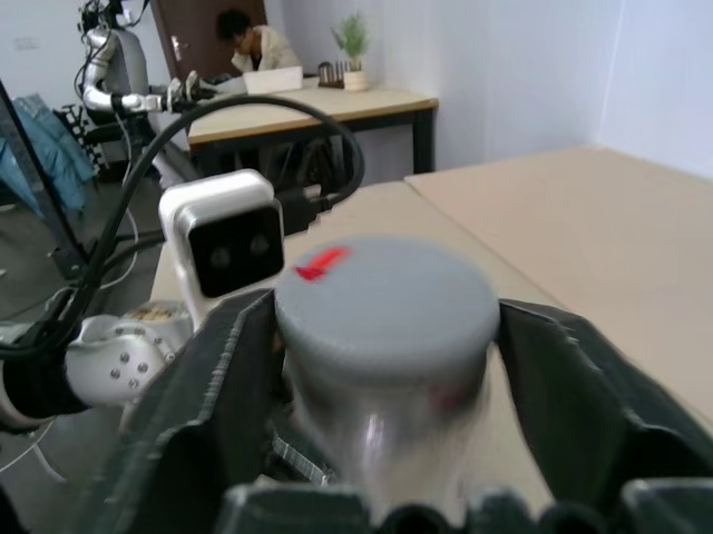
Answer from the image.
<question>What is the distance between the camera and the grey lid at pixel column 384, row 306 in millimeters?</question>
<answer>90</answer>
<question>I'd like to know how much farther the spot at pixel column 274, row 204 is than the spot at pixel column 605, row 359 from where the camera is. Give it in millimeters.</question>
<answer>111</answer>
<question>Kindly provide the distance between the spot at pixel column 384, row 411 and the grey lid at pixel column 384, row 306. Give it in millimeters.</question>
<answer>20</answer>
<question>How far into the scene is the spot at pixel column 541, row 283, counting from the camera in millimeters?</question>
<answer>479</answer>
<question>What's the z-distance of the spot at pixel column 541, row 334 from the camera in millimeters?</question>
<answer>79</answer>
